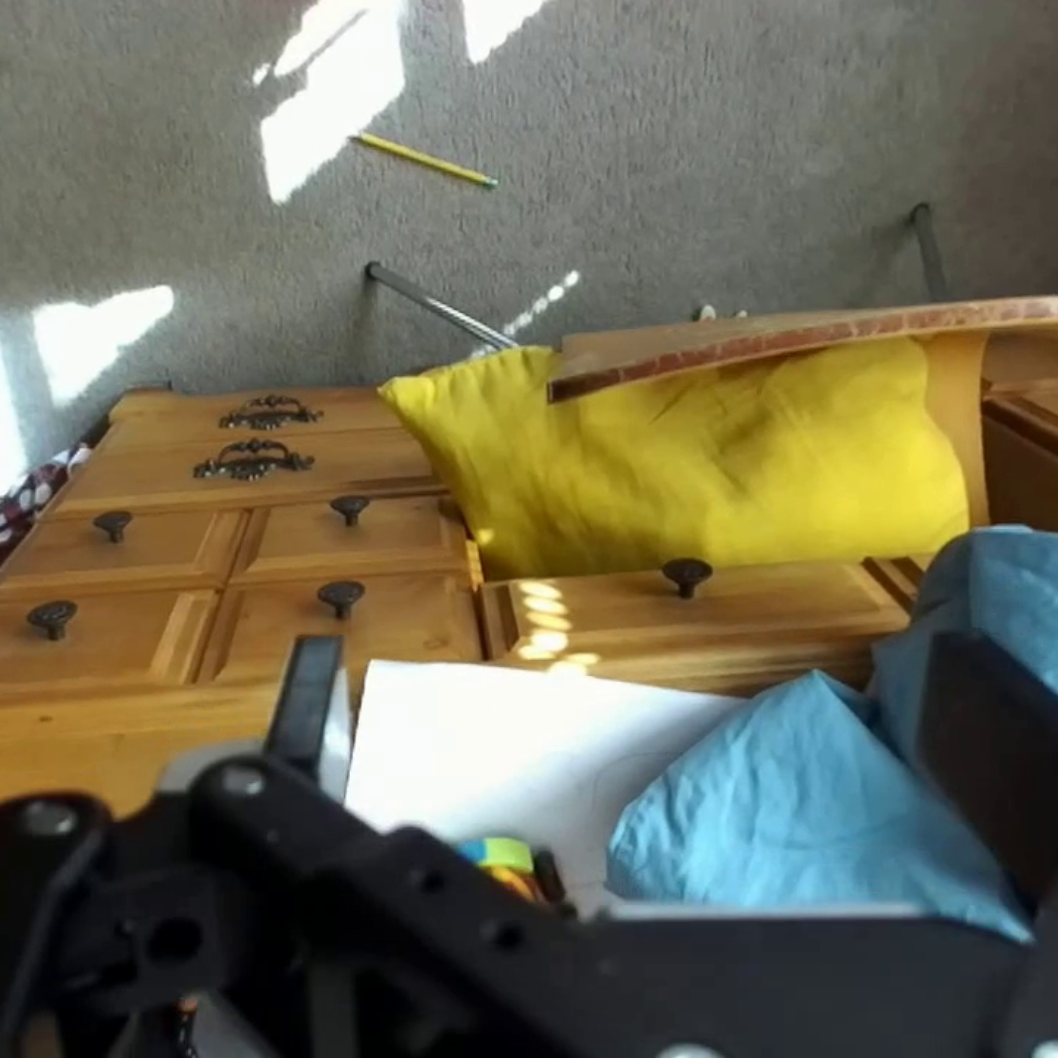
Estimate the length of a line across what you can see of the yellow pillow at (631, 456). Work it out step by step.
Physical size ≈ 37.3 cm
Edges: (435, 467), (945, 439)
Apparent size = √((945 - 435)² + (467 - 439)²) = 511 px
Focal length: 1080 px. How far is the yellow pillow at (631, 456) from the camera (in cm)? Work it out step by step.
Distance from the camera = focal length × physical size / apparent size = 1080 × 37.3 / 511 = 78.8 cm
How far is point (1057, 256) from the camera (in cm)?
131.3
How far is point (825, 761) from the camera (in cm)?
52.3
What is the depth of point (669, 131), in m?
1.230
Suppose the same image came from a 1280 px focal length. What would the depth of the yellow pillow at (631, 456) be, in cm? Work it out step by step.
Distance from the camera = focal length × physical size / apparent size = 1280 × 37.3 / 511 = 93.4 cm
